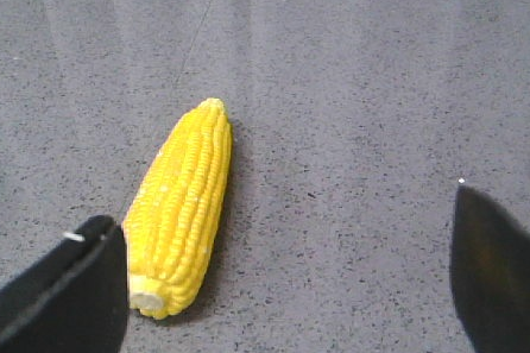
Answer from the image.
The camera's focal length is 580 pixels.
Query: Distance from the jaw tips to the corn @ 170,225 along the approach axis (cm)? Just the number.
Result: 16.8
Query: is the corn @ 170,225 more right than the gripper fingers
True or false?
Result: false
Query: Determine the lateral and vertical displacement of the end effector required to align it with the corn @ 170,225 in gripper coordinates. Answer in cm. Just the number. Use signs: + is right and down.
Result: [-6.3, 10.4]
